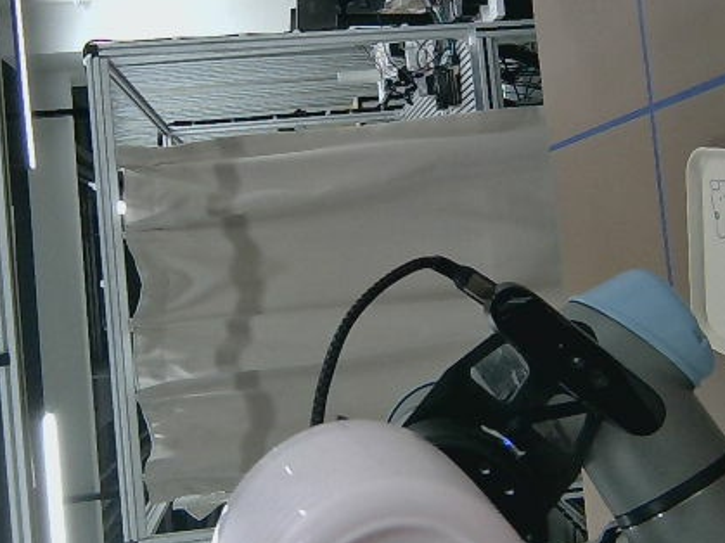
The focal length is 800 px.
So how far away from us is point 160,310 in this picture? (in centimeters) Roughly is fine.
approx. 193 centimeters
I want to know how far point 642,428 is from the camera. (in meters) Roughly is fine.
approx. 0.42 meters
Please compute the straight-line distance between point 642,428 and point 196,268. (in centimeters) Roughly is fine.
approx. 162 centimeters
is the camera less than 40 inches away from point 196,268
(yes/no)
no
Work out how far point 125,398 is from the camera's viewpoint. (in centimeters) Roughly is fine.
approx. 191 centimeters
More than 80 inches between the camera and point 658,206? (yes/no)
no
